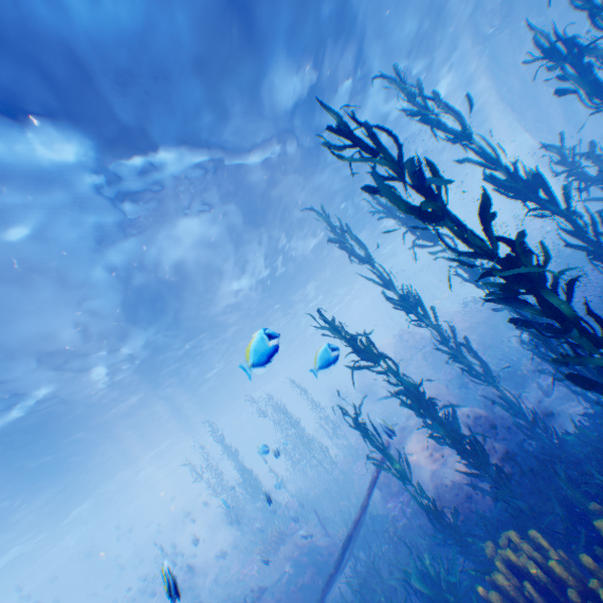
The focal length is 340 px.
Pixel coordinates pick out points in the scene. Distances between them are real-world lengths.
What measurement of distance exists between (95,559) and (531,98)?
62038mm

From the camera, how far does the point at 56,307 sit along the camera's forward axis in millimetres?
11234

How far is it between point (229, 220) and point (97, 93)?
284 inches

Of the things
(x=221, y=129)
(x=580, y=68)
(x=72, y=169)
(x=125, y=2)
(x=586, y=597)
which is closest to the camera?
(x=586, y=597)

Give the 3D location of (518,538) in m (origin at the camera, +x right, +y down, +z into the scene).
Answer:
(3.19, 3.49, 4.94)

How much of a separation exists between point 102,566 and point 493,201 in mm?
74960

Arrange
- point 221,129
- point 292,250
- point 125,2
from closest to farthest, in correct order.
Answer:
point 125,2
point 221,129
point 292,250

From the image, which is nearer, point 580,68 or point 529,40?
point 580,68

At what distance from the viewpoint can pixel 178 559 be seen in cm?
4041

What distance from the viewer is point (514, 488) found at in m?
6.42

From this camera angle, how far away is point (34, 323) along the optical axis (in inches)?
435

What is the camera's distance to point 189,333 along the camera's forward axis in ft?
66.5

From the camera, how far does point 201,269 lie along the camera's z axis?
52.0 feet

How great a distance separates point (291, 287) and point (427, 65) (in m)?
16.1

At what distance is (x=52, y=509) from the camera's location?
27003 mm

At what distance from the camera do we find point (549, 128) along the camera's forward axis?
23.5 m

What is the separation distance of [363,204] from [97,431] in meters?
23.7

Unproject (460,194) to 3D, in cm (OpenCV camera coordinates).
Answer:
(2206, -1486, 4842)

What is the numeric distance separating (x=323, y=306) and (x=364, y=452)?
22748 millimetres

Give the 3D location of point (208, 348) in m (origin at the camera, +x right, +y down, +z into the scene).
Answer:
(-6.81, 3.47, 24.46)

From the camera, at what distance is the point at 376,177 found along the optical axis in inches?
156

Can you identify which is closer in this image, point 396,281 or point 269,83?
point 269,83

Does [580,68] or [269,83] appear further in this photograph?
[269,83]
